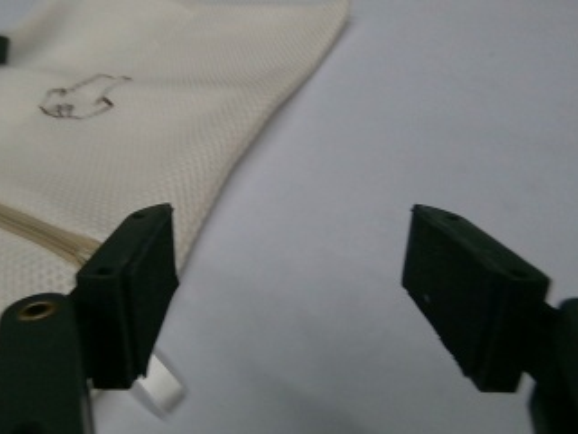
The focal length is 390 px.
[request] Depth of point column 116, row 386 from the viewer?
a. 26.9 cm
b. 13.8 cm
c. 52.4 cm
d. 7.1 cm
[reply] d. 7.1 cm
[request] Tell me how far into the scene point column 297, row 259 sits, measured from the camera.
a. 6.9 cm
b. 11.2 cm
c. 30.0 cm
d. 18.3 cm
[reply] d. 18.3 cm
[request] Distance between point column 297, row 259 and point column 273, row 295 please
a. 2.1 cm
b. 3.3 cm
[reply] a. 2.1 cm
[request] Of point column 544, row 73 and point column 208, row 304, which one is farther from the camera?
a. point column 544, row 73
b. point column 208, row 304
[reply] a. point column 544, row 73
